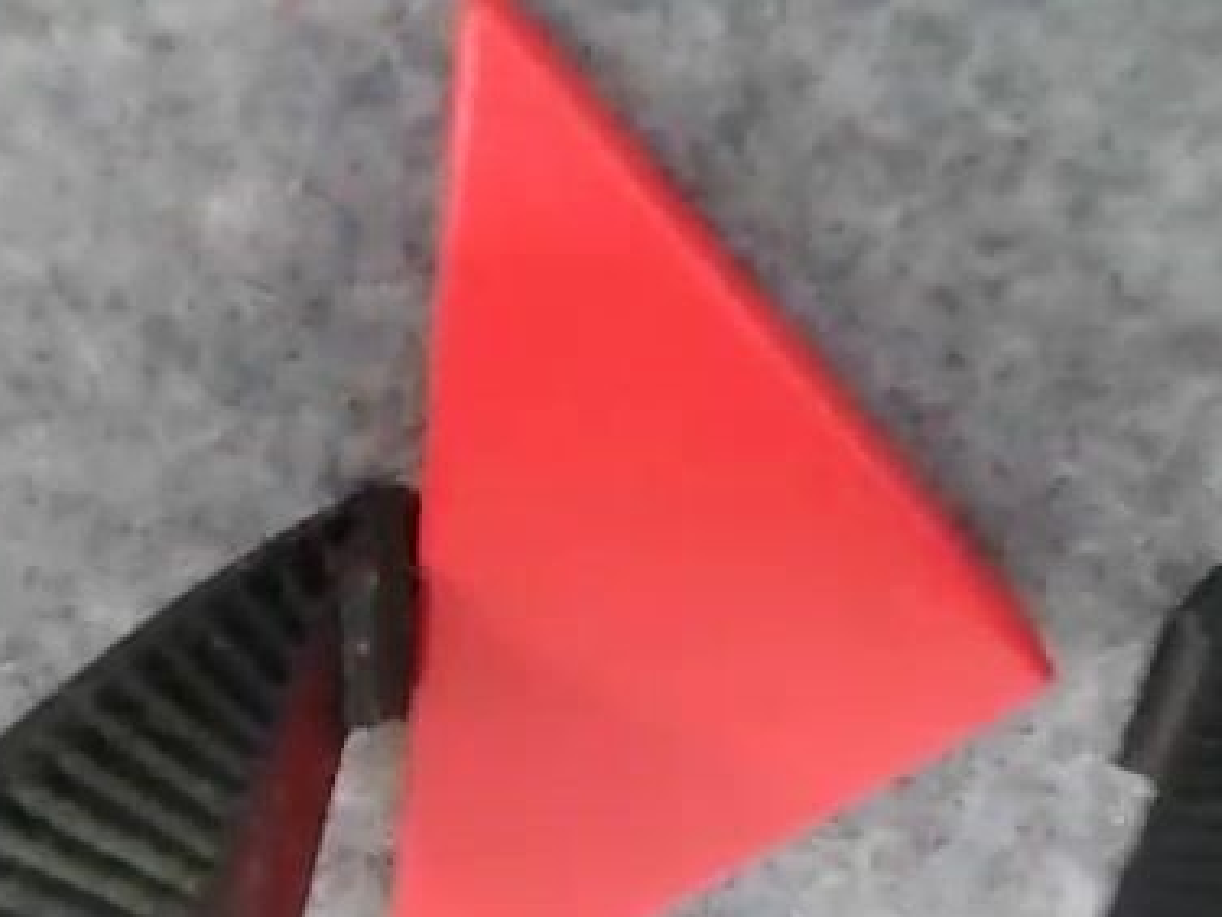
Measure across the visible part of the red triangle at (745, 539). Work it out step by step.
Actual span ≈ 4.1 cm
Endpoints: (423, 517), (974, 556)
Span in the image = √((974 − 423)² + (556 − 517)²) = 552 px
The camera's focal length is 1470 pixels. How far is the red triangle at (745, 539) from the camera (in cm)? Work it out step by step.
Depth = focal length × actual span ÷ span in the image = 1470 × 4.1 ÷ 552 = 10.9 cm
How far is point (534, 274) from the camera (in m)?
0.10
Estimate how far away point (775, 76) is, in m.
0.10
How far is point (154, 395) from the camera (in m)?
0.12
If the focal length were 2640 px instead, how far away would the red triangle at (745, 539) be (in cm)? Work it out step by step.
Depth = focal length × actual span ÷ span in the image = 2640 × 4.1 ÷ 552 = 19.6 cm
